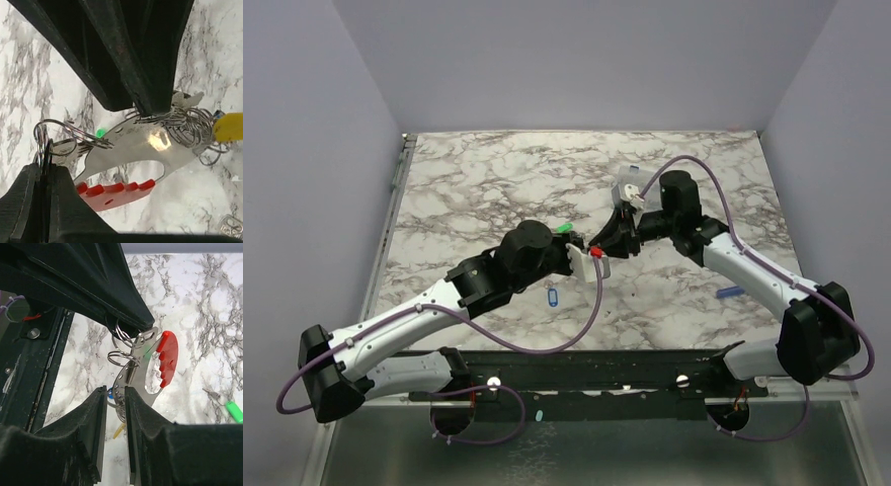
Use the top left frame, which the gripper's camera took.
Given the keys at column 185, row 127 and pixel column 91, row 74, return the one farther from the camera. Reply in plain English. -> Farther: the keys at column 185, row 127
Depth to pixel column 145, row 68, please. Roughly is fine. Reply in plain English. -> The depth is 13 centimetres.
Pixel column 68, row 175 is how far from the camera? Roughly is fine. Reply in plain English. -> Maybe 13 centimetres.
From this vantage point, how far off is pixel column 197, row 185? Roughly is fine. Reply in plain English. -> It's about 36 centimetres away.
